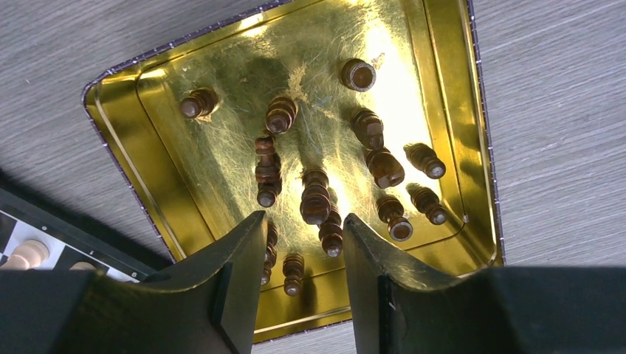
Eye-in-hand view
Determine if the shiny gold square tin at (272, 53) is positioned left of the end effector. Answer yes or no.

yes

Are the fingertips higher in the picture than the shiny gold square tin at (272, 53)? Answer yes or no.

no

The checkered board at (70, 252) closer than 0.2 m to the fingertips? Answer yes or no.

yes

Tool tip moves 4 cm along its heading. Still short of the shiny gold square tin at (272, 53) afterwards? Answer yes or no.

yes

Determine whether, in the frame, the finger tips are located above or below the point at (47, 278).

above

